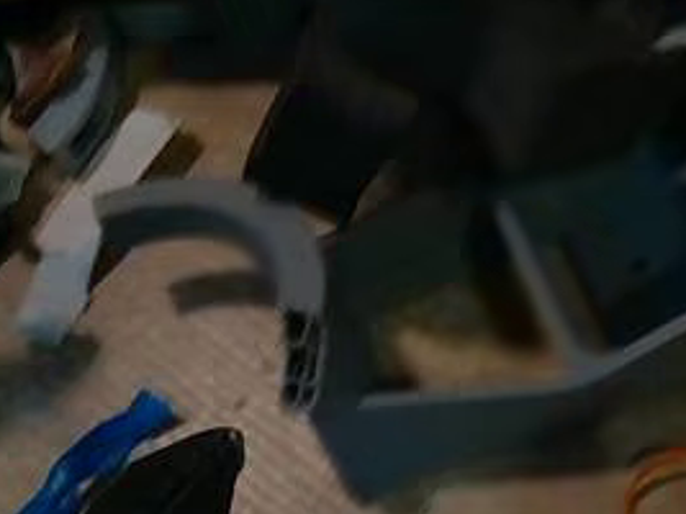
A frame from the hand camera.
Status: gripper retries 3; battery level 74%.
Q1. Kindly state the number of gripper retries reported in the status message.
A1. 3 retries

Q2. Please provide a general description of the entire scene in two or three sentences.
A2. The image is a dim, blurry view of a cluttered, light tan surface. A curved grey piece with an open, cell-like end stands near the centre, beside a dark grey open-topped structure with a divider on the right. A white strip-like object lies at the left, and a blue item and a black pointed shape appear at the lower left.

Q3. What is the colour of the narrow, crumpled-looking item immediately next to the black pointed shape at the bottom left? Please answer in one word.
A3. Blue

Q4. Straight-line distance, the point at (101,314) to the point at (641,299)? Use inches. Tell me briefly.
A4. They're about 4.5 inches apart.

